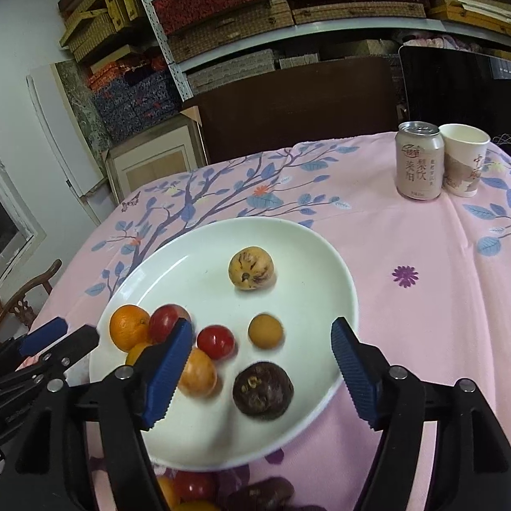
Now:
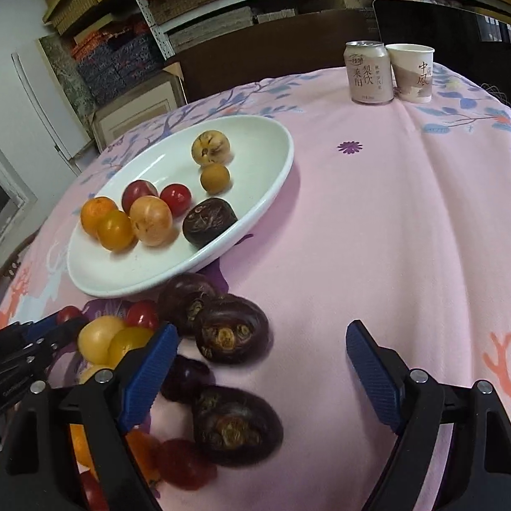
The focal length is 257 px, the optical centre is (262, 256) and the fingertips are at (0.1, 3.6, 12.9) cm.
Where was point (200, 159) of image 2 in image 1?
[240, 283]
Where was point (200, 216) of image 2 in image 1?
[256, 394]
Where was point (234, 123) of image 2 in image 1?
[277, 231]
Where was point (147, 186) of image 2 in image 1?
[178, 313]
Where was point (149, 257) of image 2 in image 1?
[190, 405]
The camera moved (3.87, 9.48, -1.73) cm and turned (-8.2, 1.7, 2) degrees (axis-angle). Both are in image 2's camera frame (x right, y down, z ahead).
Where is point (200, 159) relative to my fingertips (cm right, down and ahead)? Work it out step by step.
In image 1: (240, 283)
Lens distortion: too large to triangulate
Depth ≈ 25.2 cm
Right of the camera ≈ -6.6 cm
Down from the camera ≈ -10.3 cm
From the fingertips = (right, down, depth) − fingertips = (-6.6, -10.3, 25.2) − (0.1, 3.6, 12.9) = (-6.7, -13.9, 12.3) cm
Between the fingers? no
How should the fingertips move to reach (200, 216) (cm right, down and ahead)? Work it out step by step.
In image 1: (256, 394)
Lens distortion: too large to triangulate
Depth ≈ 17.6 cm
Right of the camera ≈ -4.4 cm
Down from the camera ≈ -2.8 cm
From the fingertips = (right, down, depth) − fingertips = (-4.4, -2.8, 17.6) − (0.1, 3.6, 12.9) = (-4.5, -6.4, 4.7) cm
Between the fingers? no
